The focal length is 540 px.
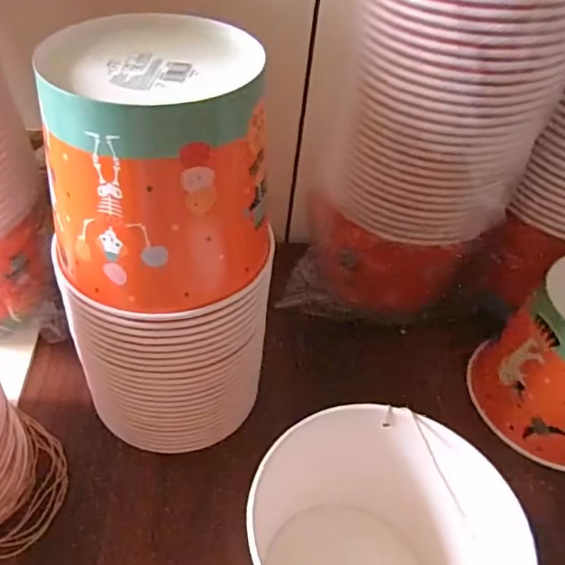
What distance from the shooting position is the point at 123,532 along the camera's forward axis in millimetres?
414

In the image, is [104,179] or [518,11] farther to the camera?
[518,11]

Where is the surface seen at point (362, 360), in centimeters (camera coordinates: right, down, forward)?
(8.3, 8.8, 59.1)

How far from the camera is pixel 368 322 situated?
0.590m

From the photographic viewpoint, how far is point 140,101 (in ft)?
0.967

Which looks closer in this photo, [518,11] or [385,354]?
[518,11]

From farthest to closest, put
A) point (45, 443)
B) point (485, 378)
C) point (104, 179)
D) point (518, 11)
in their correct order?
point (485, 378) → point (45, 443) → point (518, 11) → point (104, 179)

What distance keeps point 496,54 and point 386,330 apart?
0.284 meters

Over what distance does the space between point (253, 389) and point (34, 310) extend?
25.2 centimetres

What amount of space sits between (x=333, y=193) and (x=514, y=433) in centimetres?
28.1

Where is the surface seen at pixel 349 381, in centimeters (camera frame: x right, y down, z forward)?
(7.0, 11.1, 58.9)

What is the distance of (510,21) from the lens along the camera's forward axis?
1.243 feet

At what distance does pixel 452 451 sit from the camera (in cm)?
35.2

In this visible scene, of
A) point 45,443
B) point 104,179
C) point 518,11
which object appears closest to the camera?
point 104,179

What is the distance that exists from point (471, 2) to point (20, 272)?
445 millimetres

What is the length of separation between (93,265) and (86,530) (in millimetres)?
236

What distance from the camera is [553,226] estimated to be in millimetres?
535

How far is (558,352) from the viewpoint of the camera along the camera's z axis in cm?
46.1

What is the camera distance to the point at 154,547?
0.409m

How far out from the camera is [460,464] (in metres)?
0.347

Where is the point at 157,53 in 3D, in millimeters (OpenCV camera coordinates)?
(-80, -139, 339)

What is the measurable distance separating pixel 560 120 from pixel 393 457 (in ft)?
1.022

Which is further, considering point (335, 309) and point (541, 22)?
point (335, 309)
